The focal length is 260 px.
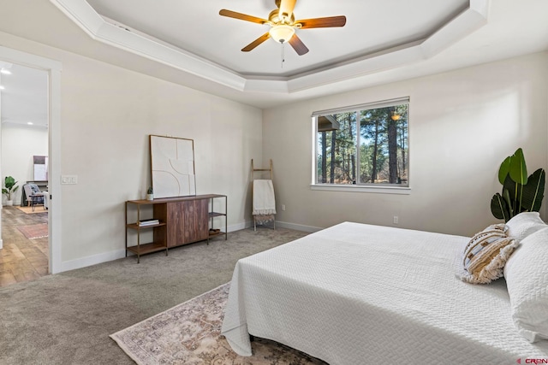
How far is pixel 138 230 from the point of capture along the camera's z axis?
348 centimetres

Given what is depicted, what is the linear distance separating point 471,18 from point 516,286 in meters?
2.65

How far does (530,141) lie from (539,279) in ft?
10.0

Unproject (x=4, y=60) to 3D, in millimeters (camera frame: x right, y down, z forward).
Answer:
(-2767, -1258, 2709)

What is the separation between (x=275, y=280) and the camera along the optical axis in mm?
1576

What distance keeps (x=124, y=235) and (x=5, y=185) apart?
8.15 metres

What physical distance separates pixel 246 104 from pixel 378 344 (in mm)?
5014

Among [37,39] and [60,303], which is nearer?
[60,303]

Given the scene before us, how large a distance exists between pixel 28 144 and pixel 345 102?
34.8ft

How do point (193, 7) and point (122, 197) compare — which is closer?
point (193, 7)

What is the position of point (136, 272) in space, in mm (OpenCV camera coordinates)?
(-1609, 1052, 3086)

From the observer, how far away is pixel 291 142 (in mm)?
5387

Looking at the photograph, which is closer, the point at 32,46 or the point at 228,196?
the point at 32,46

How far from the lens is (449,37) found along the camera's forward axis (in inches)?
113

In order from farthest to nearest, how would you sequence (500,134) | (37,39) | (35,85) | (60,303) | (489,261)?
(35,85) > (500,134) > (37,39) > (60,303) > (489,261)

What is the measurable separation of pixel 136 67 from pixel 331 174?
3.60 metres

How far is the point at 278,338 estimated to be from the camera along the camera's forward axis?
154cm

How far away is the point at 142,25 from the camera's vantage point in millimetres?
2992

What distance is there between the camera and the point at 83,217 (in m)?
3.29

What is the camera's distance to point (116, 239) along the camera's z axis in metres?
3.60

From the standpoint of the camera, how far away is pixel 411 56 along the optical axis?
3.40 m

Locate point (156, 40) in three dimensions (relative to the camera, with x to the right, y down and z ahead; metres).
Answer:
(-1.47, -1.78, 3.30)

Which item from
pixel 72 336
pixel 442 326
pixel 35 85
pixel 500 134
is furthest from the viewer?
pixel 35 85
